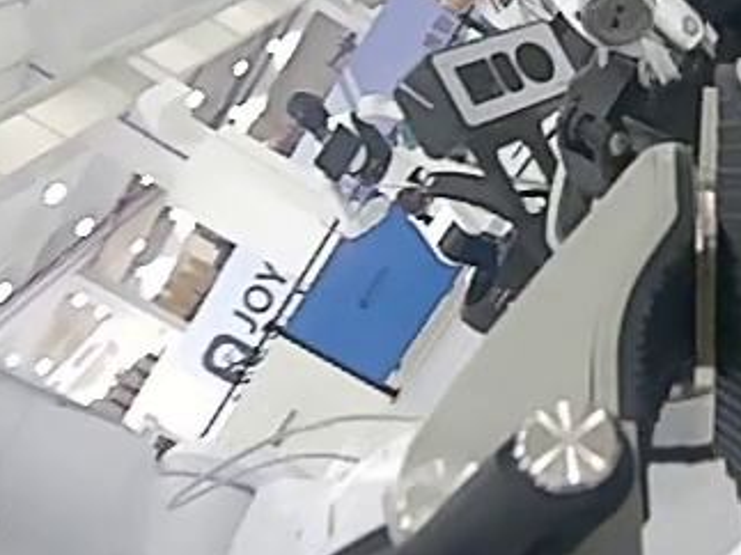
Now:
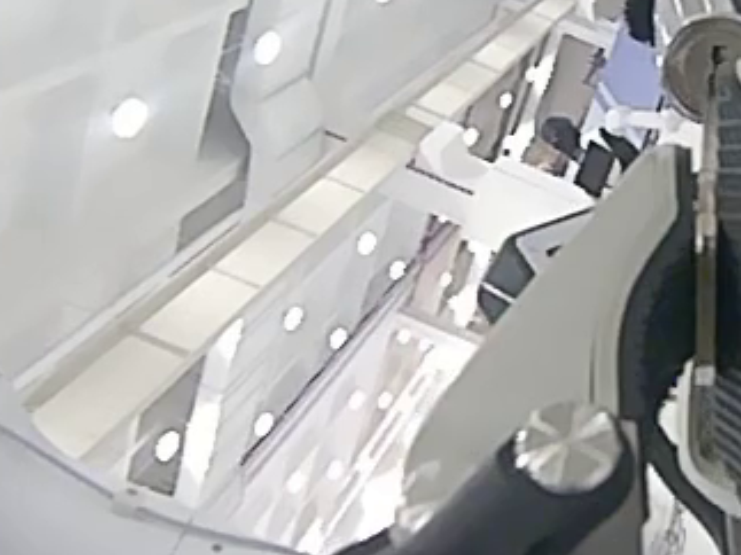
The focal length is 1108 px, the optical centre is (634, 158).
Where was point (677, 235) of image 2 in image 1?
on the gripper
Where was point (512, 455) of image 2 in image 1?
on the gripper
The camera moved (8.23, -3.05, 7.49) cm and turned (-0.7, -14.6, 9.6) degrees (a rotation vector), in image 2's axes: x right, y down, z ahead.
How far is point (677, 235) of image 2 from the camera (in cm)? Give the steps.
Same point in image 1: it moves with the camera, so can't triangulate
Estimated depth ~ 11.4 cm
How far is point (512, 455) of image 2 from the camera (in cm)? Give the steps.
Same point in image 1: it moves with the camera, so can't triangulate
Estimated depth ~ 8.8 cm
